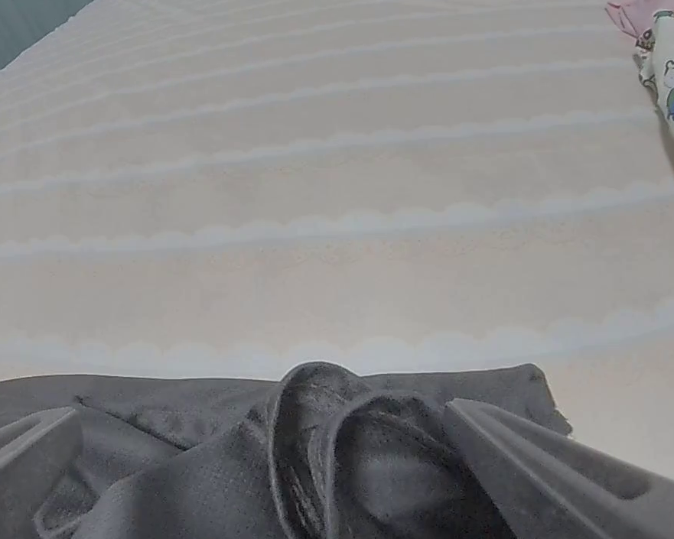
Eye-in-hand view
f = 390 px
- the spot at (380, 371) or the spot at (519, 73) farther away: The spot at (519, 73).
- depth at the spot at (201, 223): 22.6 cm.
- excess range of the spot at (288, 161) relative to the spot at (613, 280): 7.5 cm.
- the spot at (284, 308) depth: 18.6 cm.
